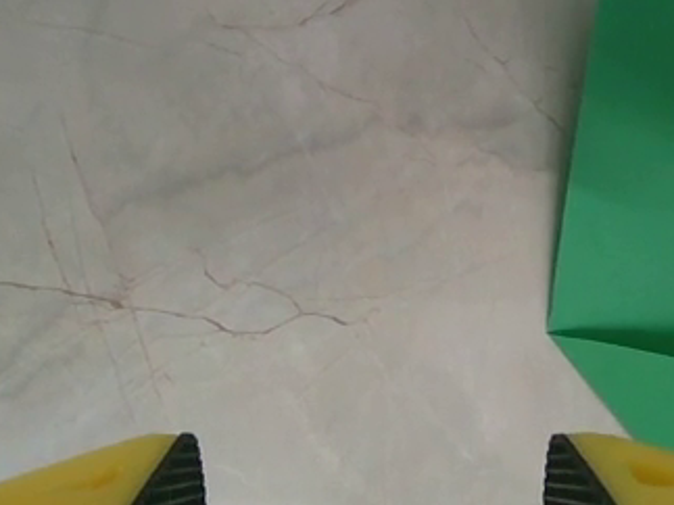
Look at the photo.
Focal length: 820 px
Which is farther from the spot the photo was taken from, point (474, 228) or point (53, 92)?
Point (474, 228) is farther.

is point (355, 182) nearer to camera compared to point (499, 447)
yep

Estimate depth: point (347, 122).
Approximately 184 mm.

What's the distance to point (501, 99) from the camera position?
It's about 203 mm away.

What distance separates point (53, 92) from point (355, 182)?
Best guess: 68 mm.

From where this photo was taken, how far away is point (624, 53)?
Point (624, 53) sits about 202 mm away.

